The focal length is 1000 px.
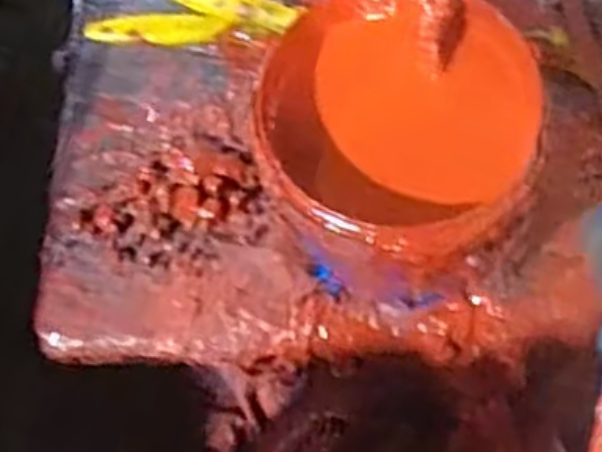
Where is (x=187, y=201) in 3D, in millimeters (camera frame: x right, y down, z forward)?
(-68, -15, 623)

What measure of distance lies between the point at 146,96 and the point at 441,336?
254 mm

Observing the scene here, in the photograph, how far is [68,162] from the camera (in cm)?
66.9

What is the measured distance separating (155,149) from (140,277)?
0.09 metres

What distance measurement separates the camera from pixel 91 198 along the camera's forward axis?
65.2 cm

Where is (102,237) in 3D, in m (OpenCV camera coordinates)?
(-0.119, 0.007, 0.635)

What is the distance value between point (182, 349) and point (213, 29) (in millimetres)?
213

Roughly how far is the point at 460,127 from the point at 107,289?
0.25 metres

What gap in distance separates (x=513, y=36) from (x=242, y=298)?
223mm

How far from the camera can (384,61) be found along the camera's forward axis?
52.3 centimetres

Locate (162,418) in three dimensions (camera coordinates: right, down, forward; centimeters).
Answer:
(-13.1, 18.5, 100.4)

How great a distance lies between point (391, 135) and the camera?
52.8 centimetres

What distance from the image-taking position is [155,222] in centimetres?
62.8

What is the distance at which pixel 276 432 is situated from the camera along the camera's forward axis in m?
0.68

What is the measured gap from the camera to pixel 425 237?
0.47 m

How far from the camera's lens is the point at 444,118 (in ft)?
1.72

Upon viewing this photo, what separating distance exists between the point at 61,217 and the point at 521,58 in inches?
12.20

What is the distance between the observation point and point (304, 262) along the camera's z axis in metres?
0.59
